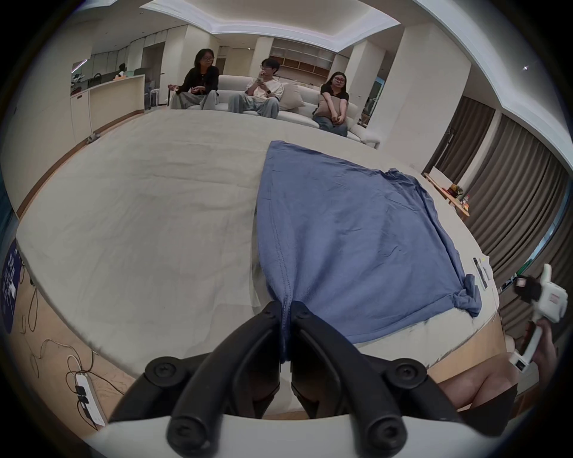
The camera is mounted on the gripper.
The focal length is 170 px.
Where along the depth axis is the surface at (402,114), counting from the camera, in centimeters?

That's 128.7 centimeters.

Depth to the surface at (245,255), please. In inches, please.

It's roughly 8.6 inches from the lens.

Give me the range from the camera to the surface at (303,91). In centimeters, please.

Somewhere near 175.3 centimeters.

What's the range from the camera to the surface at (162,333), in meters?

Close to 0.128 meters.

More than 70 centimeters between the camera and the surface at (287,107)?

Yep

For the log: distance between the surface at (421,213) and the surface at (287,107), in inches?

Roughly 82.2 inches.

